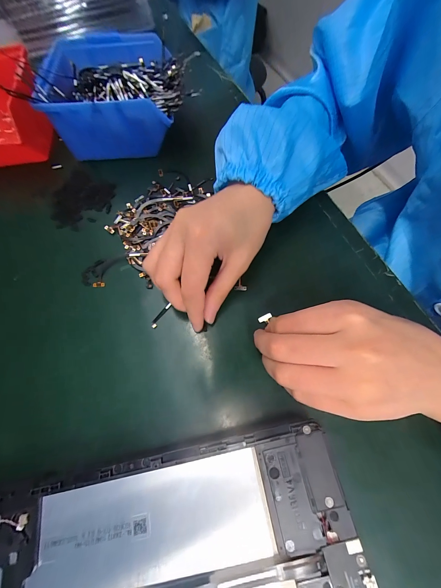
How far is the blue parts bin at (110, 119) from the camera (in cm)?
27.6
